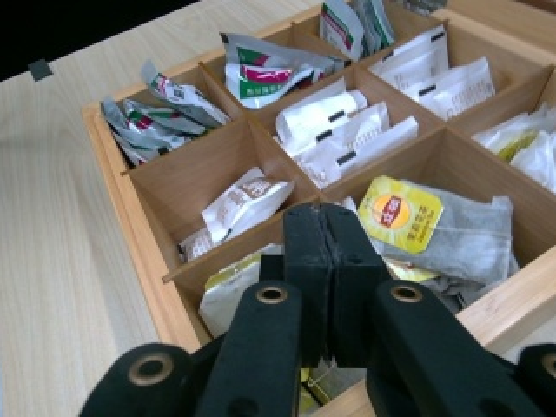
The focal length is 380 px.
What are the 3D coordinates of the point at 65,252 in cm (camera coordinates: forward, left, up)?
(26.1, 14.7, -3.1)

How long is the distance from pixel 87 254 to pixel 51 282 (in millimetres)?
27

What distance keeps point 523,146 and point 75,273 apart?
0.27 meters

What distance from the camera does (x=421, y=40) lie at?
0.22 metres

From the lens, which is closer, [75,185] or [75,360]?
[75,360]

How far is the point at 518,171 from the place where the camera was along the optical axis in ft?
0.49

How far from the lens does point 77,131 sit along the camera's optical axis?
0.35 m

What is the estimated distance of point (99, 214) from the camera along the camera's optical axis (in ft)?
0.91

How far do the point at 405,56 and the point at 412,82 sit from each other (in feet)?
0.05

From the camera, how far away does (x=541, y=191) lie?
0.470 feet

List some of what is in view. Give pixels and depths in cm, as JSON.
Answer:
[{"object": "yellow label", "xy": [398, 212], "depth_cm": 16.1}]

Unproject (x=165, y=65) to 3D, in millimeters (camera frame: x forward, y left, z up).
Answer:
(399, 118, 152)

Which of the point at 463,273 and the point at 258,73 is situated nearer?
the point at 463,273

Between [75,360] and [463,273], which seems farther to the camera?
[75,360]

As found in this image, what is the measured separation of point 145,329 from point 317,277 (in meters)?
0.17

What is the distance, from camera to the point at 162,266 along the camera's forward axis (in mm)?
149

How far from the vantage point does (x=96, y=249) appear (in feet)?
0.85

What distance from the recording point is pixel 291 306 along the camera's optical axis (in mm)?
69
